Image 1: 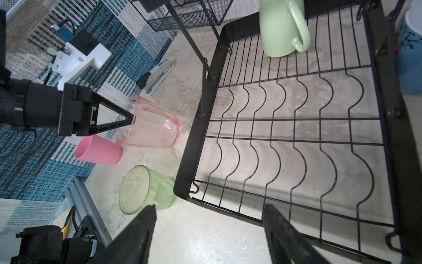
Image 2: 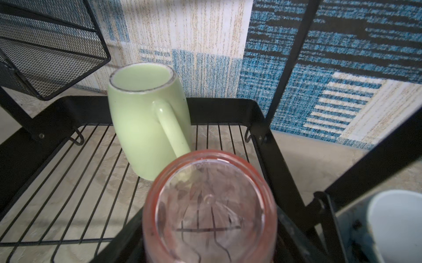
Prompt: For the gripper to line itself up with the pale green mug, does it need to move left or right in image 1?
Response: right

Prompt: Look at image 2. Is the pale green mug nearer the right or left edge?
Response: left

